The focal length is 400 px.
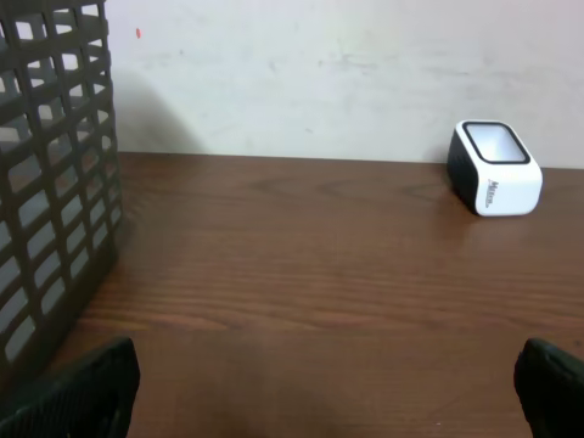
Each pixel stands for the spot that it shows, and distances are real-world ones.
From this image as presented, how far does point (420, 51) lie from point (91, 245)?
1.536ft

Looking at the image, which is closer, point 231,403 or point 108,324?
point 231,403

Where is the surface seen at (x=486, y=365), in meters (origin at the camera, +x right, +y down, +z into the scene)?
(0.149, 0.113, 0.290)

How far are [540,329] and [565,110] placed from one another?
0.416m

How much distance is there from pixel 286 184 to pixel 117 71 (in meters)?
0.282

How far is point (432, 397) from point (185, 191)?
37.2 cm

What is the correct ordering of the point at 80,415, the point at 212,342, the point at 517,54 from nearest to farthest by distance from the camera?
the point at 80,415 → the point at 212,342 → the point at 517,54

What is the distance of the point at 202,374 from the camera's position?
286 mm

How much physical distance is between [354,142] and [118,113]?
0.348 meters

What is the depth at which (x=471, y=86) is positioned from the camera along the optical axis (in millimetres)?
555

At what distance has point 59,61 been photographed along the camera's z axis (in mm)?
253

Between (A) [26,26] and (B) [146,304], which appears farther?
(B) [146,304]

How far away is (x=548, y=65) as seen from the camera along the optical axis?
53.6 centimetres

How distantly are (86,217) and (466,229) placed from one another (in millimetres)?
386

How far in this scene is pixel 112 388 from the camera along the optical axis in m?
0.089

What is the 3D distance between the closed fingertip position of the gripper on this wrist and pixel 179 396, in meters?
0.213

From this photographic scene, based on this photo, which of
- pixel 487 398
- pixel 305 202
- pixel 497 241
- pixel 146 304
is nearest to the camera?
pixel 487 398

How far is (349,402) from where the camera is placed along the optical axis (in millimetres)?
267

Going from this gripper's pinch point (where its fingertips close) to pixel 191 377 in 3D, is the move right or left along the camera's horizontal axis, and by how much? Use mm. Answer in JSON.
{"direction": "left", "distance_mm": 77}

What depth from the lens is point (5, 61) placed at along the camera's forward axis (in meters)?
0.209

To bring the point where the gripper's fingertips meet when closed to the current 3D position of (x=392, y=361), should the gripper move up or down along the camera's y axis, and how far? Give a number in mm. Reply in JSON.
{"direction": "down", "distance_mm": 75}

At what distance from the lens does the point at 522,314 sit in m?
0.336

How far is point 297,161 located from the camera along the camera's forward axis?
601mm

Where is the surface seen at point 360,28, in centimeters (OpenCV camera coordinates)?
(9.3, -25.5, 52.1)

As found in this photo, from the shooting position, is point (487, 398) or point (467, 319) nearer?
point (487, 398)

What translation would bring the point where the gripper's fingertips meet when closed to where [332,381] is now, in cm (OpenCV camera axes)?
(2.2, 8.2, 18.6)

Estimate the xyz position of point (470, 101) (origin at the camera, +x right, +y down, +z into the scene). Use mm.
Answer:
(266, -175, 567)
